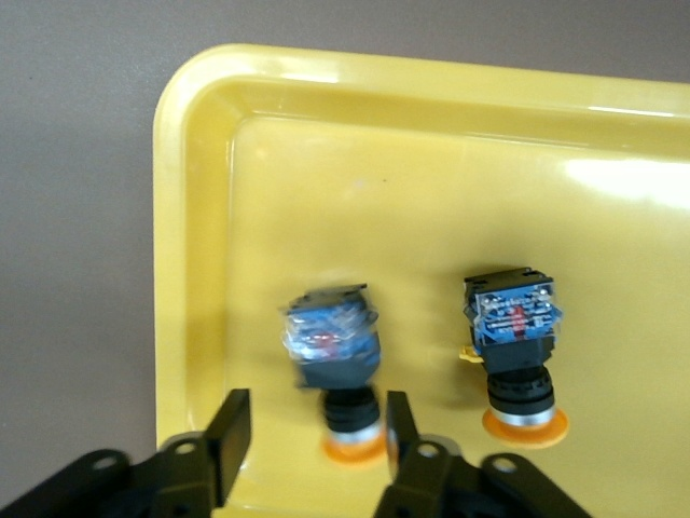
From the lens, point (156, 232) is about 0.181 m away.
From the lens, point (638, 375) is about 0.213 m away.
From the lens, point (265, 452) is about 0.233 m away.
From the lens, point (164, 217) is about 0.180 m away.
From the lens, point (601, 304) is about 0.206 m away.
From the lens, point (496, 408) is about 0.196 m away.
